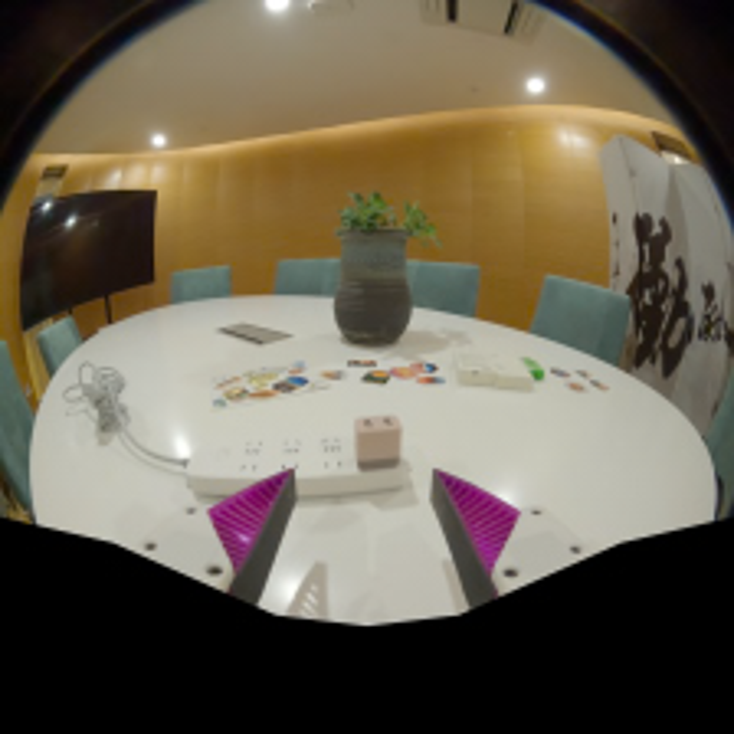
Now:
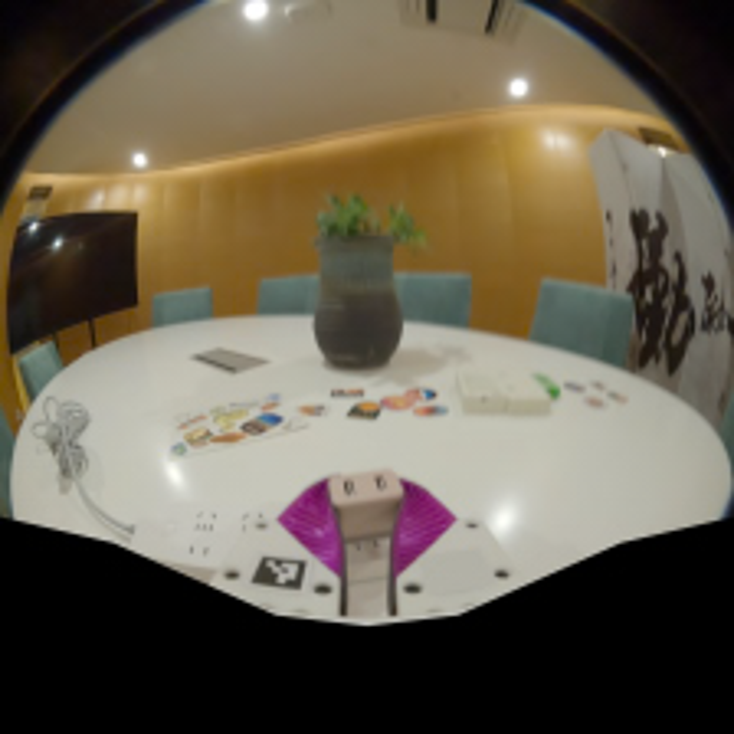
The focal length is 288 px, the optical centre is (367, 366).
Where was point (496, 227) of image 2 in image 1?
[508, 221]
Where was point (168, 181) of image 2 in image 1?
[187, 161]
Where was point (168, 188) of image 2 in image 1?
[187, 167]
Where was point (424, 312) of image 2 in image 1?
[432, 300]
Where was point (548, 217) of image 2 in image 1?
[559, 215]
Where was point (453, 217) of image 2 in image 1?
[467, 209]
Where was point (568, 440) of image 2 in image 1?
[544, 412]
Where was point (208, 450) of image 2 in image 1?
[245, 404]
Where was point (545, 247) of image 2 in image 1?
[555, 243]
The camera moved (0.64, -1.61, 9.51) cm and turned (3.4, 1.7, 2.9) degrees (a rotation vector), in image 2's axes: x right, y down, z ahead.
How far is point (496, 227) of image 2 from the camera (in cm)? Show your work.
Match in image 1: (508, 221)
Lens distortion: too large to triangulate
Estimated depth ≈ 209.3 cm
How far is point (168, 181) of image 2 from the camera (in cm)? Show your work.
Match in image 1: (187, 161)
Lens distortion: too large to triangulate
Estimated depth ≈ 224.4 cm
